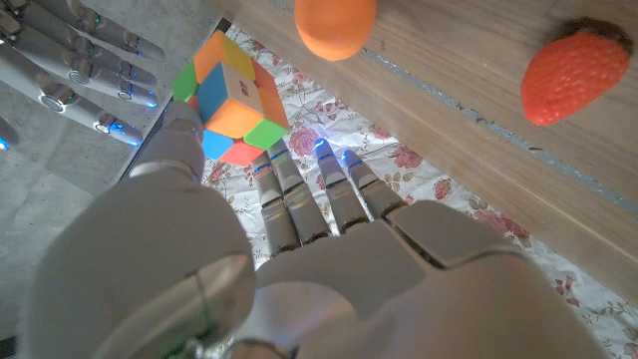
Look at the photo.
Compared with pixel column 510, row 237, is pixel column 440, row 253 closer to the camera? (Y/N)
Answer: Y
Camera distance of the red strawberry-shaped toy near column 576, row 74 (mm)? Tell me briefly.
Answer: About 122 millimetres from the camera.
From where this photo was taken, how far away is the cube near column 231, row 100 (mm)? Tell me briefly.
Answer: Looks like 111 millimetres.
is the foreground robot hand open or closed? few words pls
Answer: partly open, fingers extended
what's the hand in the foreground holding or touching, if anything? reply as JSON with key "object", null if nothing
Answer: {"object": "multicolored puzzle cube"}
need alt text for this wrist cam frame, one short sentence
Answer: A robot hand with a colorful puzzle cube at its fingertips, over a floral cloth beside a wooden surface with an orange fruit and a strawberry.
